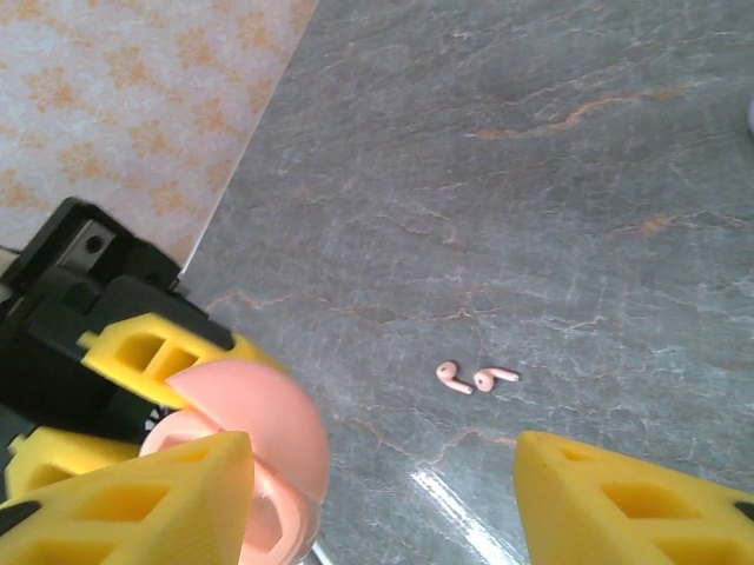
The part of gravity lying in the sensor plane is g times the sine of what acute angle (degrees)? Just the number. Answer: 42
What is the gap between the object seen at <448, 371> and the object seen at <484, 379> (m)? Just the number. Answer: 0.009
